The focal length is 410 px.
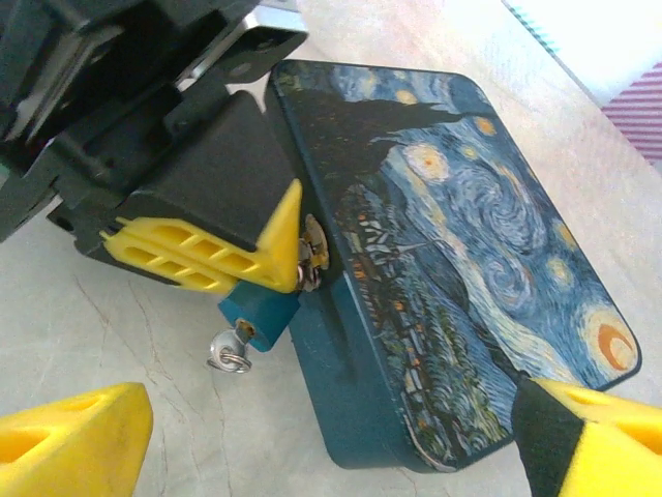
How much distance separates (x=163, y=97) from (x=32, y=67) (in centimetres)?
4.0

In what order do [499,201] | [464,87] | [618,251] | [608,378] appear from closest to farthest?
[608,378]
[499,201]
[464,87]
[618,251]

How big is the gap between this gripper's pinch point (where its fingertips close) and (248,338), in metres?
0.055

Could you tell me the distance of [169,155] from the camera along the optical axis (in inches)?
4.41

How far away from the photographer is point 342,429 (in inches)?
6.47

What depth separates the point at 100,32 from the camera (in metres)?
0.079

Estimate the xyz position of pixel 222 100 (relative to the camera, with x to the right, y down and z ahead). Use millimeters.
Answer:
(-34, -50, 135)

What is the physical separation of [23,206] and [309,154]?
95 mm

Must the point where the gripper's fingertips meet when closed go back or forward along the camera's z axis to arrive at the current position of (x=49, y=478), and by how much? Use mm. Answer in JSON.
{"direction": "back", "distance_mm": 31}

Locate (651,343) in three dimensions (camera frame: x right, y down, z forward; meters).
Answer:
(0.244, 0.070, 0.302)

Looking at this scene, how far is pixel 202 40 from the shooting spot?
110 mm

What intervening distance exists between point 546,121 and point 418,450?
1.280ft

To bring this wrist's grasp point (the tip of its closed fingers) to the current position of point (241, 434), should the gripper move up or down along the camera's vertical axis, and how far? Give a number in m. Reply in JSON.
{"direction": "down", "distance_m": 0.043}

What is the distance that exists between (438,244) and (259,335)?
0.079 metres

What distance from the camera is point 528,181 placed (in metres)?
0.206

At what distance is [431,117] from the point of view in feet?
0.662

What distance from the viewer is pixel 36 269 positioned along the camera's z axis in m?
0.172

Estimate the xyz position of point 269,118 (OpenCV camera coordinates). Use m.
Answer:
(-0.025, -0.058, 0.181)

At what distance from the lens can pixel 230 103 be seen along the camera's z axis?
13.2 centimetres

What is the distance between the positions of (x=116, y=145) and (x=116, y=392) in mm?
60

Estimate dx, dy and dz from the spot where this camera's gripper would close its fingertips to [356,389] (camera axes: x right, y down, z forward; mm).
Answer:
(9, 16, 55)

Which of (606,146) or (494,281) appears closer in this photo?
(494,281)

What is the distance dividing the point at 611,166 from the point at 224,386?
1.425 feet

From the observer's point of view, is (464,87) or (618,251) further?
(618,251)

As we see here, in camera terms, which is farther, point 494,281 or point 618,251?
point 618,251

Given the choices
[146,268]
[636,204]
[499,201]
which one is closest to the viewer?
[146,268]

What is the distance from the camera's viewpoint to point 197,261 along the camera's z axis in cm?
13.2
